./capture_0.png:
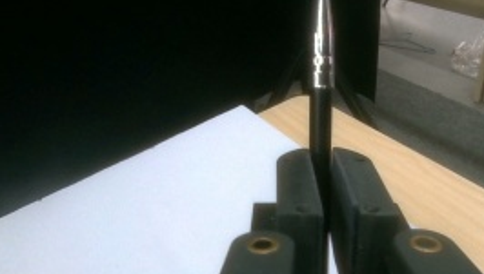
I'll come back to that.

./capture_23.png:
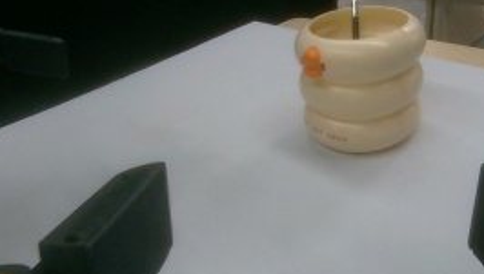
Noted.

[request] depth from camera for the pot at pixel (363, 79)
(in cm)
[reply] 28.5
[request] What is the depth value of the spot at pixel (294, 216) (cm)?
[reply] 28.5
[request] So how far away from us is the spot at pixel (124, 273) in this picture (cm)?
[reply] 7.4
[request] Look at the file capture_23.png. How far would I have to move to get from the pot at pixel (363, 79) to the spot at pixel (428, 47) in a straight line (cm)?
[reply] 31.4
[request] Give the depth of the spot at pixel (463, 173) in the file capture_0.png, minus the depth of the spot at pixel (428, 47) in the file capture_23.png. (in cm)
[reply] 77.1
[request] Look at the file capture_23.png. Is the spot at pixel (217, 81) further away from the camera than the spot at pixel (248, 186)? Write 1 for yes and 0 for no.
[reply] 1
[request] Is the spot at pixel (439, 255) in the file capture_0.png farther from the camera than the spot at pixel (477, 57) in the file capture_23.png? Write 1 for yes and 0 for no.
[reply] 0
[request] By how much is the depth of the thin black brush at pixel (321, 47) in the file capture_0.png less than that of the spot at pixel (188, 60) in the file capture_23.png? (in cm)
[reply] 50.1
